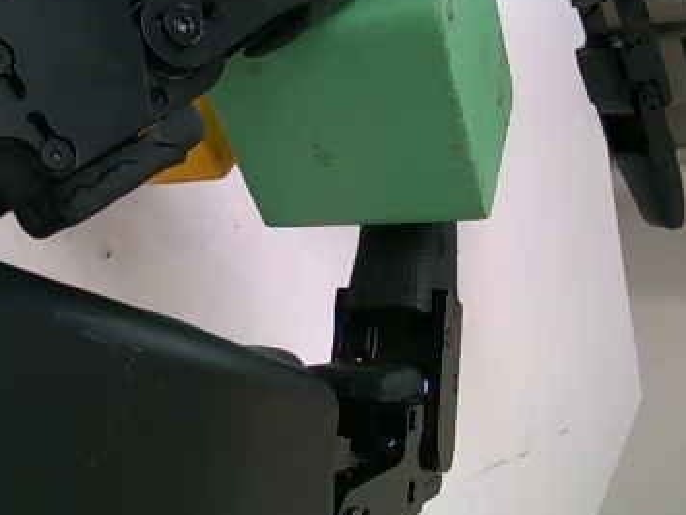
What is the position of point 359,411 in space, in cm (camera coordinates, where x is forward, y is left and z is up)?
(12.9, -0.2, -2.5)

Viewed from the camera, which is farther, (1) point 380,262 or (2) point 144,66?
(1) point 380,262

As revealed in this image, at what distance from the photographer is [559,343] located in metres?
0.687

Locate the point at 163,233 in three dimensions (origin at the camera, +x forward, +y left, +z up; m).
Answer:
(0.294, 0.070, 0.009)

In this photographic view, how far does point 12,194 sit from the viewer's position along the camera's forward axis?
0.082 meters

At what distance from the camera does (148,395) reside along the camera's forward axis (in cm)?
7.0

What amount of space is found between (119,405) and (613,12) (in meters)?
0.239

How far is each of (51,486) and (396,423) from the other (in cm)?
7.4

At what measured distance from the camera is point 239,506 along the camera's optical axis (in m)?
0.081

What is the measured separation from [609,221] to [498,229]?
0.294m

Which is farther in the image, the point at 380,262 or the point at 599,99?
the point at 599,99

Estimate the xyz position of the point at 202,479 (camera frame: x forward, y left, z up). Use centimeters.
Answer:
(7.6, 1.4, -2.2)

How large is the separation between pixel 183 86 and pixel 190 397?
0.038 m

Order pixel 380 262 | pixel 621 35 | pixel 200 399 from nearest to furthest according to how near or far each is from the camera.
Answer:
1. pixel 200 399
2. pixel 380 262
3. pixel 621 35

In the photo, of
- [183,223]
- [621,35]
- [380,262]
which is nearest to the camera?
[380,262]

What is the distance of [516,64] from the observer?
0.592 m

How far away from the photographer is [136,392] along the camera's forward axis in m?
0.069

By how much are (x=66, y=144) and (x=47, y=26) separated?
1.3cm

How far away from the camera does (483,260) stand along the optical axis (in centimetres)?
54.8

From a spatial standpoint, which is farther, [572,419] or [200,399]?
[572,419]

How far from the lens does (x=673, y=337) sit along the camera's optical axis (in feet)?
4.592

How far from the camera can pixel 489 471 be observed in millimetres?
566
